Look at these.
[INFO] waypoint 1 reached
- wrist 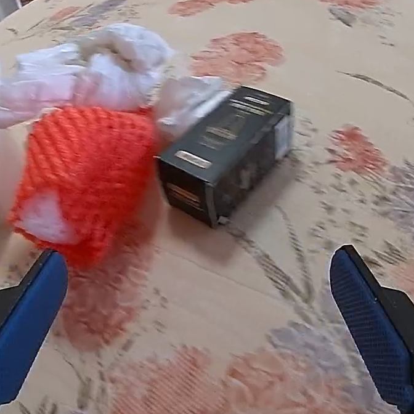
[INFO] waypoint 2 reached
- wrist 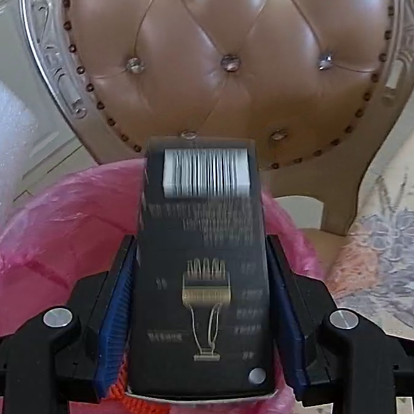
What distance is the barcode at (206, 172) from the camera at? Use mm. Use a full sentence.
The barcode at (206, 172) lies at roughly 121 mm from the camera.
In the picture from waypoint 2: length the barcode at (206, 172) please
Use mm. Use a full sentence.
The real-world length of the barcode at (206, 172) comes to approximately 27 mm.
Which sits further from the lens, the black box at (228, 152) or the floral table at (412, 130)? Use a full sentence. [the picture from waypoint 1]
Of the two, the floral table at (412, 130) and the black box at (228, 152), the farther is the floral table.
